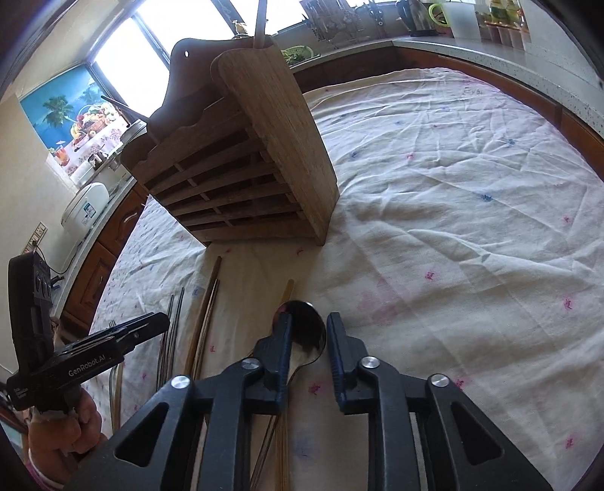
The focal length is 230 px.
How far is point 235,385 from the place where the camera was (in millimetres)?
66

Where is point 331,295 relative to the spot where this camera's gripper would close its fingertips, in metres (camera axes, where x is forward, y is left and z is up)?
(0.010, -0.014, 0.015)

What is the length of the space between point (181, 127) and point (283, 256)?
11.7cm

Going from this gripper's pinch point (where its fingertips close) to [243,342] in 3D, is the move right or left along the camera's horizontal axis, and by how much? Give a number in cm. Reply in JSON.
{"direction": "left", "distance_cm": 4.3}

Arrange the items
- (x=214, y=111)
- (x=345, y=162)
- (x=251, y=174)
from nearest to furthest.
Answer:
(x=214, y=111)
(x=251, y=174)
(x=345, y=162)

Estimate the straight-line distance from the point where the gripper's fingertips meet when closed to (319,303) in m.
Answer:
0.016

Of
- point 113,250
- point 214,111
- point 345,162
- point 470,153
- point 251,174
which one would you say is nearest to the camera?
point 214,111

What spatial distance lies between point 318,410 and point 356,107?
364mm

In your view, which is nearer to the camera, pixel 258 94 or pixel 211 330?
pixel 258 94

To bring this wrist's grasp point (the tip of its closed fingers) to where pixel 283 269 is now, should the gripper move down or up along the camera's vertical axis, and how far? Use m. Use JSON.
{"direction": "up", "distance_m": 0.029}

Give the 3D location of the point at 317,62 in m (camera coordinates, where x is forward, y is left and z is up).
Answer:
(0.770, -0.049, 0.888)

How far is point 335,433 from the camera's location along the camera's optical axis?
3.57 inches

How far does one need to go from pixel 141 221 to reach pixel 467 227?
0.597m

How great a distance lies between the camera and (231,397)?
2.39 inches

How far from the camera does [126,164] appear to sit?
146 millimetres

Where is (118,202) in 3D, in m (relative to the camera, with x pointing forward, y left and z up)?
(0.858, 0.944, 0.286)

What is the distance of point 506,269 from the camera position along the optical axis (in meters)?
0.095

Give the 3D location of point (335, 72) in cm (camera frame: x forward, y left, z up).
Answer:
(80.8, -13.1, 85.5)

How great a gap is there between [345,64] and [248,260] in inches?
42.40

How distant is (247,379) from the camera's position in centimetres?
7.1

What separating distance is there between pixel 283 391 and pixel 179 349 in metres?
0.138

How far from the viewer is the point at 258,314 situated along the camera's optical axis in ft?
0.501

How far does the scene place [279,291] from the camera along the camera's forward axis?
157 millimetres

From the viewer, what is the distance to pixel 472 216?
4.86 inches

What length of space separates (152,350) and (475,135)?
0.383m

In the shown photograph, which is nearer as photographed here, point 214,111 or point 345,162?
point 214,111

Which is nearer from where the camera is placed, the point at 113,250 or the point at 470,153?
the point at 470,153
